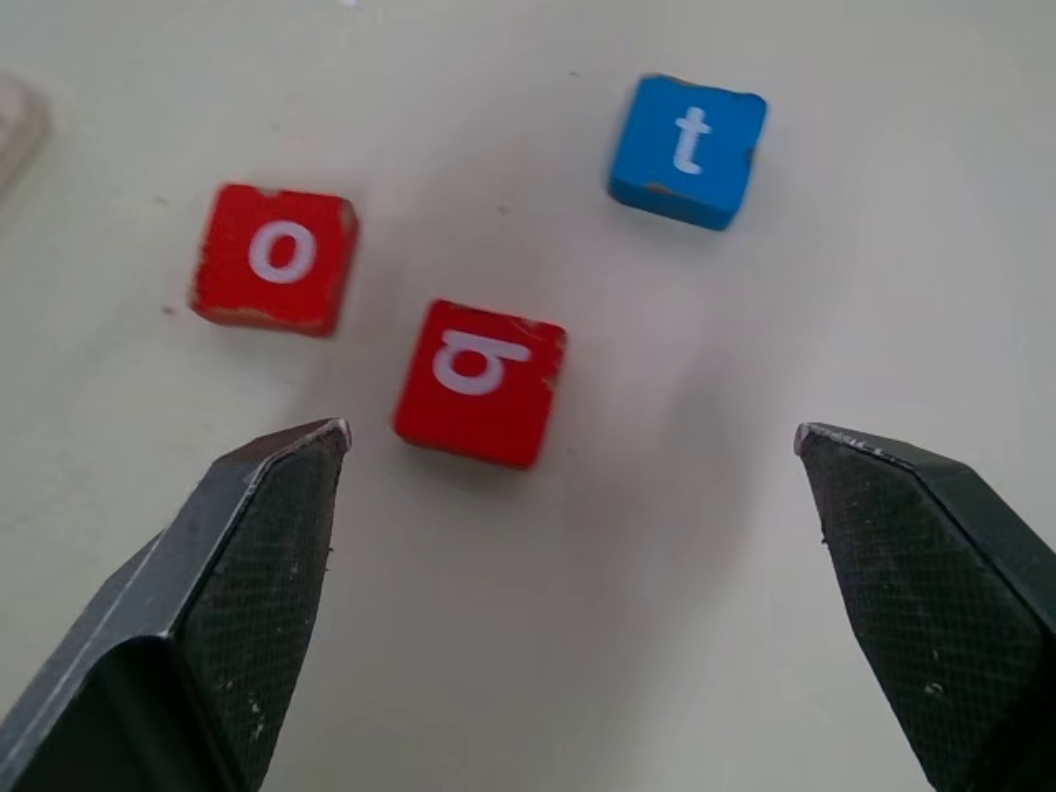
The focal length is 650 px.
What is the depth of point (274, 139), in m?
0.162
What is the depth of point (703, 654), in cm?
13.2
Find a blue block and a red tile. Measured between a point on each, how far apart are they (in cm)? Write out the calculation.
Blue block: pixel (690, 136), depth ≈ 15.2 cm
Red tile: pixel (479, 391), depth ≈ 13.6 cm
Difference in the image plane ≈ 7.7 cm
Depth difference = 15.2 - 13.6 = 1.6 cm
Total distance = √(difference in the image plane² + depth difference²) = √(7.7² + 1.6²) = 7.9 cm
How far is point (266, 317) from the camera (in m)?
0.143
